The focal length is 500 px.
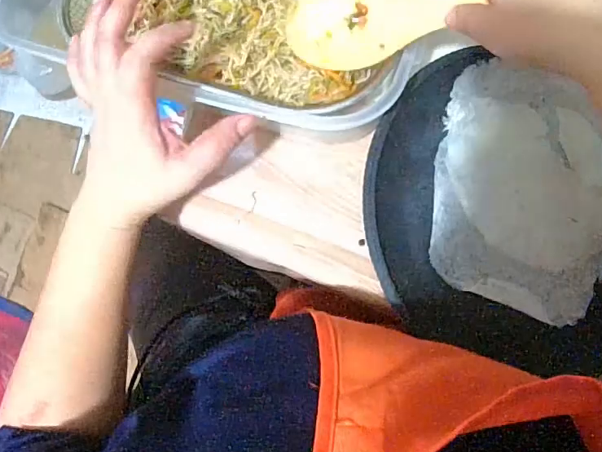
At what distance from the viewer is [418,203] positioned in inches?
15.32

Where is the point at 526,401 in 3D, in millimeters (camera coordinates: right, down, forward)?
(112, 82, 219)

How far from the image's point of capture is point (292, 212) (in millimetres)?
398

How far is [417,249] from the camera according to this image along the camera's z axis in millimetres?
386

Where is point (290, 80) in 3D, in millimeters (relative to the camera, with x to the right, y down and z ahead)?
(-8, -106, 356)

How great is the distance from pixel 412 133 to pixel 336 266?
12.3 cm

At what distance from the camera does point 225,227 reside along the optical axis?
0.394 m

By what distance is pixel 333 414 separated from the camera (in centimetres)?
23.8

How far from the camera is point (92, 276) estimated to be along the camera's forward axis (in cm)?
30.4

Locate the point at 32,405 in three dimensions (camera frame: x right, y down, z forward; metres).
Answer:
(-0.185, 0.113, 0.291)

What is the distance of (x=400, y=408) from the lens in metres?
0.243

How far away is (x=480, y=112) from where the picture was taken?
397 mm

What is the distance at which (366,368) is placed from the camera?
27.1 cm
